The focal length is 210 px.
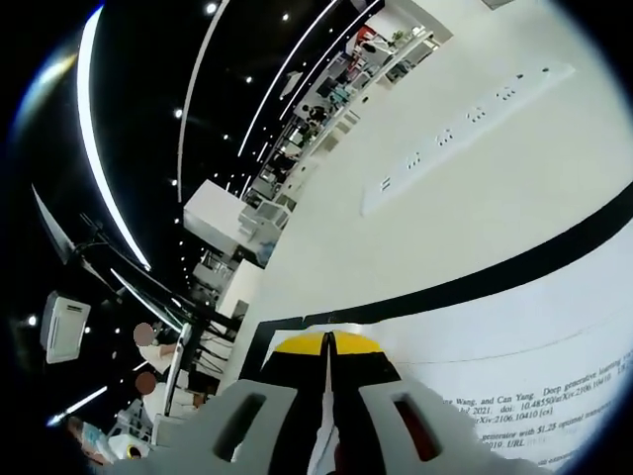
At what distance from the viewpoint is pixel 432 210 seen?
0.407 ft

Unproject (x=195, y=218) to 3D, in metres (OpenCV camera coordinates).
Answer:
(-2.789, -0.516, 3.875)

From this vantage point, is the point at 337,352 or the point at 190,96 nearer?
the point at 337,352

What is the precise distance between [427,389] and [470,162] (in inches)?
5.29

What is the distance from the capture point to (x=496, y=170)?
0.086m

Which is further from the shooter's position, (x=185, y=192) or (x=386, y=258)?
(x=185, y=192)

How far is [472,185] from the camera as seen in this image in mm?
100

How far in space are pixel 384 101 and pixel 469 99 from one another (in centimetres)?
42.3

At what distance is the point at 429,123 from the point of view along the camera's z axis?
18.7cm

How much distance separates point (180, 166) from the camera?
2.948 meters

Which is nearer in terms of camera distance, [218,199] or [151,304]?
[151,304]

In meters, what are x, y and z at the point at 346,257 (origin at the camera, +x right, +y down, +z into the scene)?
(0.021, 0.015, 0.196)

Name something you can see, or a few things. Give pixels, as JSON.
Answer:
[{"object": "printed page", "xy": [534, 397]}]

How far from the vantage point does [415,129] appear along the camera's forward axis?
21.0cm

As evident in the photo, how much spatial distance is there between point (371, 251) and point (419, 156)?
0.104m

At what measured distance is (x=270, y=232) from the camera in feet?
11.848

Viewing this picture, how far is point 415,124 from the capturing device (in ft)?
0.716

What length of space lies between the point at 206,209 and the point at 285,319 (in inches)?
181.74
